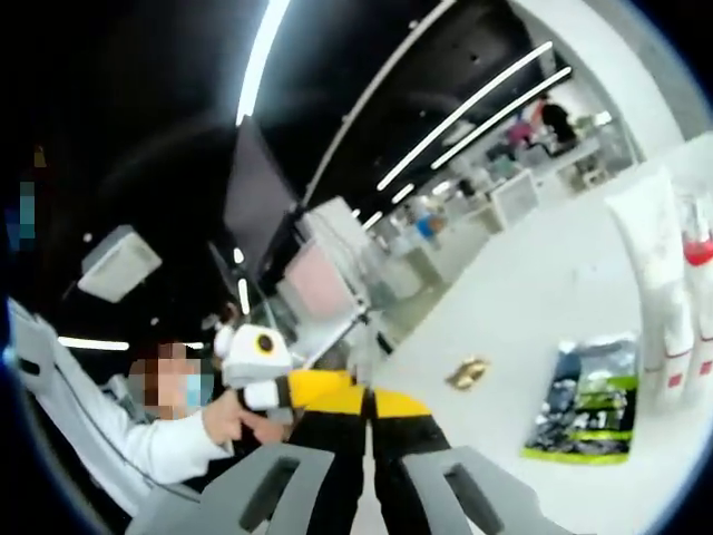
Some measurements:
Compared with the white counter located at 535,312, is point 508,392 farther from the camera? Return JSON.
Answer: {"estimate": false}
Determine whether point 314,388 is positioned at a distance of less than 8cm from the camera. Return JSON.
Answer: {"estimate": false}
Less than 100cm between the lens and point 392,77? Return JSON.
Answer: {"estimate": false}
